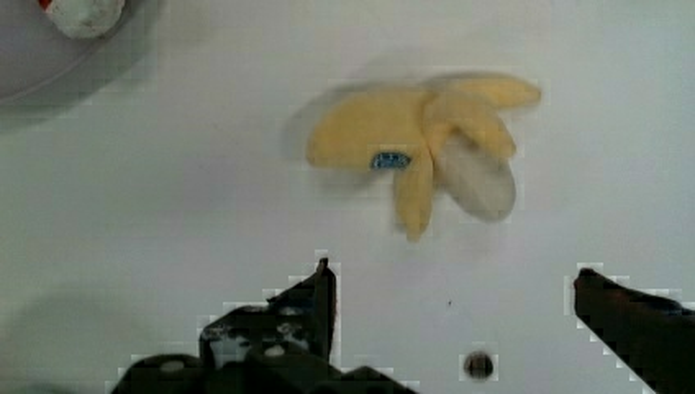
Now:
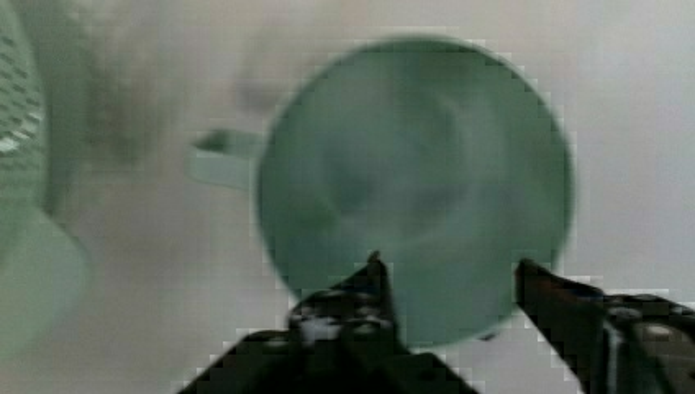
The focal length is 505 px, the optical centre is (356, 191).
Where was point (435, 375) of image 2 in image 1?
on the gripper
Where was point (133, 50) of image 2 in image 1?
out of view
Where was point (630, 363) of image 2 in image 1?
on the gripper
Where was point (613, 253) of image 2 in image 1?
out of view
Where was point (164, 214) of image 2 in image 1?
out of view
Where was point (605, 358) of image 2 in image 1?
on the gripper
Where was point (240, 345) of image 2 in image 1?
on the gripper
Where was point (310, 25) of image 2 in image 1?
out of view
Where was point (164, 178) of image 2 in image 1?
out of view
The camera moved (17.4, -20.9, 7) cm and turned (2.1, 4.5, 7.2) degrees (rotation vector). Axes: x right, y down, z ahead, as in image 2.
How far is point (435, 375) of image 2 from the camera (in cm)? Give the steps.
Match in image 1: it moves with the camera, so can't triangulate
Depth by eye ≈ 8.5 cm
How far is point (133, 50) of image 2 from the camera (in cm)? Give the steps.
Match in image 1: out of view, so can't triangulate
Depth by eye ≈ 29.6 cm
